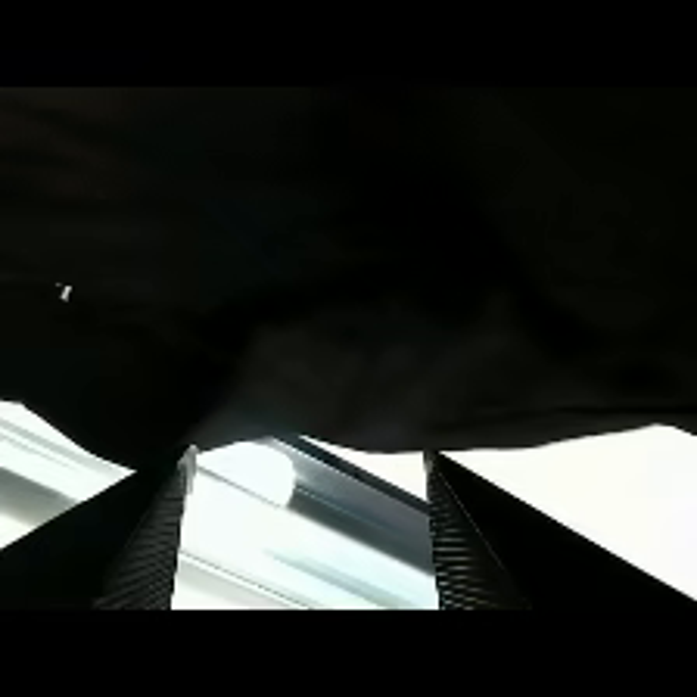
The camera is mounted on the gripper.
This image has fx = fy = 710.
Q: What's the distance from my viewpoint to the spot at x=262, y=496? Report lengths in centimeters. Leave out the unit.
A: 25.7
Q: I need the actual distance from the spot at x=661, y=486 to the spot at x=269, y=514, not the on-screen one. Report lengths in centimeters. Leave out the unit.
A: 14.3
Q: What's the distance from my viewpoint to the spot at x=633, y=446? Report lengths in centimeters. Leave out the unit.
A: 25.1
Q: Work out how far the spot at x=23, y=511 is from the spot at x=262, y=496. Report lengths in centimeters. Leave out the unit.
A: 8.4
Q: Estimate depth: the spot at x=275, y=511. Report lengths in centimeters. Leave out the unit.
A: 26.0
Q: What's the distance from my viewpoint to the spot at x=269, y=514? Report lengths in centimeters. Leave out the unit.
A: 26.1
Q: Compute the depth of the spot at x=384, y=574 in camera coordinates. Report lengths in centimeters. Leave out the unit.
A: 27.5
